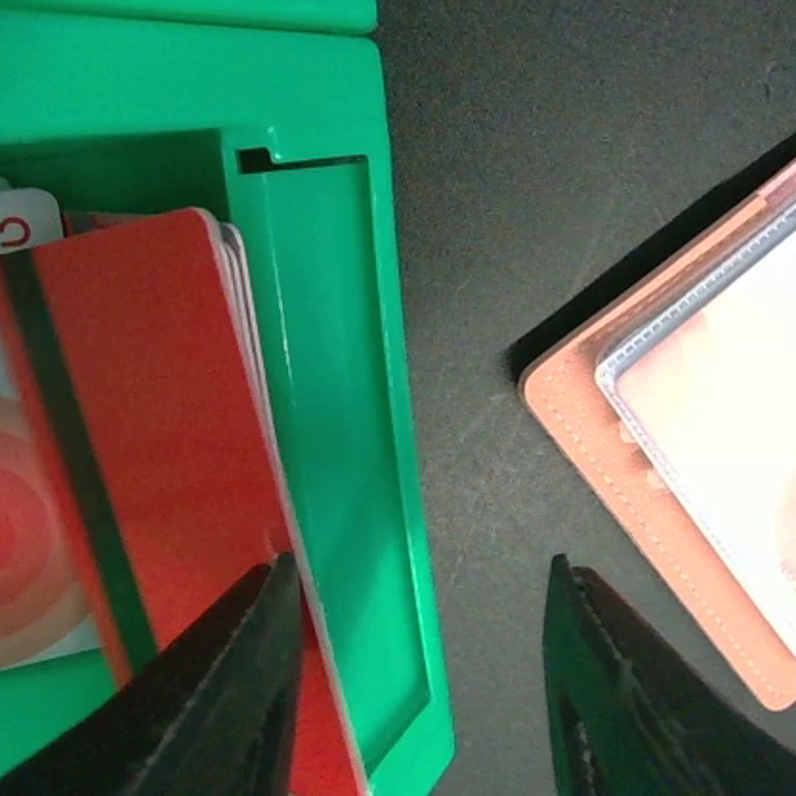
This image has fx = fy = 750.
I need to line up with the green bin seen at (254, 126). How far sideways in centimeters? Just the number. Count right as positive.
-1.9
In the direction the gripper is pointing, how far off is the green bin seen at (254, 126) in centimeters? Just the number.
1.5
In the wrist-mounted camera's picture, how far above or below the tool's aim does the green bin seen at (254, 126) appear in centimeters? Just the number. Count up as positive.
5.7
